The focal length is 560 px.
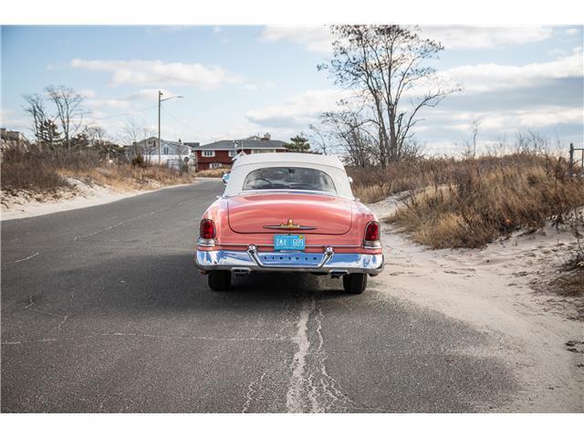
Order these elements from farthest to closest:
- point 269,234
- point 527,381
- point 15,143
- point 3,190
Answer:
point 15,143 > point 3,190 > point 269,234 > point 527,381

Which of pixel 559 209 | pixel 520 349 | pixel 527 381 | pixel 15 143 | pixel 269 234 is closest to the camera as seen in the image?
pixel 527 381

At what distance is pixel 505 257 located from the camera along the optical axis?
7941 mm

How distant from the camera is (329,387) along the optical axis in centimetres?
358

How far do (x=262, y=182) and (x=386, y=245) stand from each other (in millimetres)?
4235

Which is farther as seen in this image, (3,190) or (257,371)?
(3,190)

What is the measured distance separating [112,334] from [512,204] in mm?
6971

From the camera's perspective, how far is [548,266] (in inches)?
276

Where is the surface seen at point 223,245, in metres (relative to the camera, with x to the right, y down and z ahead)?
(-0.69, 0.26, 5.60)

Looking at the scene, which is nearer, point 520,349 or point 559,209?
point 520,349

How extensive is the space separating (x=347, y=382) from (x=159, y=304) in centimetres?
276

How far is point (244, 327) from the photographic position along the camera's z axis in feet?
16.3

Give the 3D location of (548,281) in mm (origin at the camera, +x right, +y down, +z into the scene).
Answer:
(2972, 723, 6500)

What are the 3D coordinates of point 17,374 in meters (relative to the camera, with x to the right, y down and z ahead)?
(-1.84, 1.05, 3.78)

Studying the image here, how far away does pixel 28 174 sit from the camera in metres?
21.0

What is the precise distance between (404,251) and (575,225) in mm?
2674

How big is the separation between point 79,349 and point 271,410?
191 centimetres

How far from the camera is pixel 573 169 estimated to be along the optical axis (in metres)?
9.98

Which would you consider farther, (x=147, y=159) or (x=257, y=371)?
(x=147, y=159)

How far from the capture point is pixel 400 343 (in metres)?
4.50

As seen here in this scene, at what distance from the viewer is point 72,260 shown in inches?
335

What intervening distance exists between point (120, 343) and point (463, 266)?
5.14 m

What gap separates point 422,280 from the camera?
23.3ft
